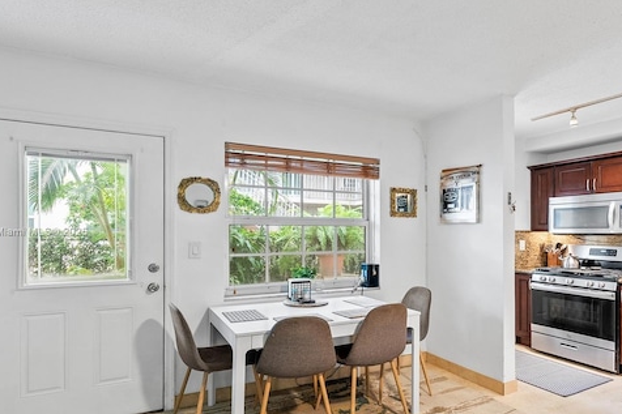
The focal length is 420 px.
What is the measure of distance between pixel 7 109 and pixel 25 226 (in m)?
0.74

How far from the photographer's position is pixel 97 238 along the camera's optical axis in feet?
9.74

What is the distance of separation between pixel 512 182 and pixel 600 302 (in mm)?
1543

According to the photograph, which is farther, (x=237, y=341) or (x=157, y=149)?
(x=157, y=149)

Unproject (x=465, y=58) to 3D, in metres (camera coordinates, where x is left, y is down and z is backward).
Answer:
(-1.02, -0.97, -2.73)

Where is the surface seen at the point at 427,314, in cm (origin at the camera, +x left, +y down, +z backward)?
(-95, 86, -324)

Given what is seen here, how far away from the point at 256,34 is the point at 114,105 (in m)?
1.20

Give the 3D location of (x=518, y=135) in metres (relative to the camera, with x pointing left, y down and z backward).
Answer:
(-2.43, -0.84, -4.77)

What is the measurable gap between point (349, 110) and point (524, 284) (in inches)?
110

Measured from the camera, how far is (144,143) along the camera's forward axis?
10.2 ft

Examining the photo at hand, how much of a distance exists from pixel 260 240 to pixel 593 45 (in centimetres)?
270

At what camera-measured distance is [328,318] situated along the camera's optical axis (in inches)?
108

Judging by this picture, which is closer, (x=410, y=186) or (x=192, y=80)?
(x=192, y=80)

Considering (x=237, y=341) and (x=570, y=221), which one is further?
(x=570, y=221)

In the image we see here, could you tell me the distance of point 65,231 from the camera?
114 inches

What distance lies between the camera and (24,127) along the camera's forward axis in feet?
9.19

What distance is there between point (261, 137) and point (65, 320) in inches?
75.3

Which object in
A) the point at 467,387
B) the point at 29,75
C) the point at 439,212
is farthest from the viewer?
the point at 439,212

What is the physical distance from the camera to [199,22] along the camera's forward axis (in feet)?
7.89

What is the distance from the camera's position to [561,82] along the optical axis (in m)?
3.10

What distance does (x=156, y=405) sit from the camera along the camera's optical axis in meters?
3.01

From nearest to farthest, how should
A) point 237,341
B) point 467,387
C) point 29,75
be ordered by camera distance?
point 237,341
point 29,75
point 467,387

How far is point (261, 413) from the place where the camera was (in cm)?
244
